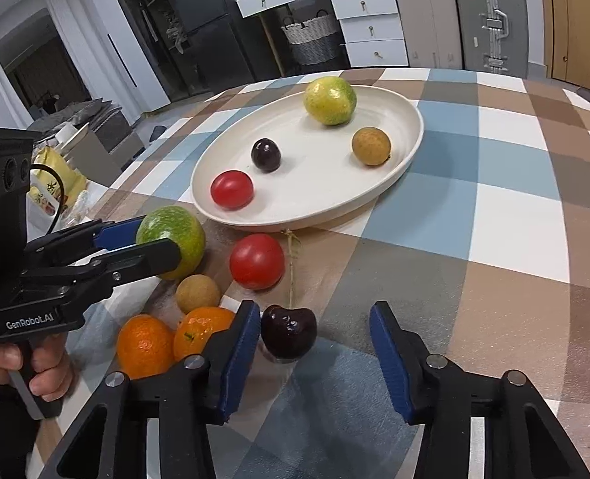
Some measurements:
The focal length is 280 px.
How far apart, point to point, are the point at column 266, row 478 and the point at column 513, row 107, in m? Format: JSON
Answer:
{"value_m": 0.357}
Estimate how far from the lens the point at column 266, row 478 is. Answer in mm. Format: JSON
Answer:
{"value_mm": 93}
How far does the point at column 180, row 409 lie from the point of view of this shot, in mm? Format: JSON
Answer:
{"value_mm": 57}
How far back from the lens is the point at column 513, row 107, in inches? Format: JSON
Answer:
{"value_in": 7.8}
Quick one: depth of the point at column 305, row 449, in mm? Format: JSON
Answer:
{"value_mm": 99}
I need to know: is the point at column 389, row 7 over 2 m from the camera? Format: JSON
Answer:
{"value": false}
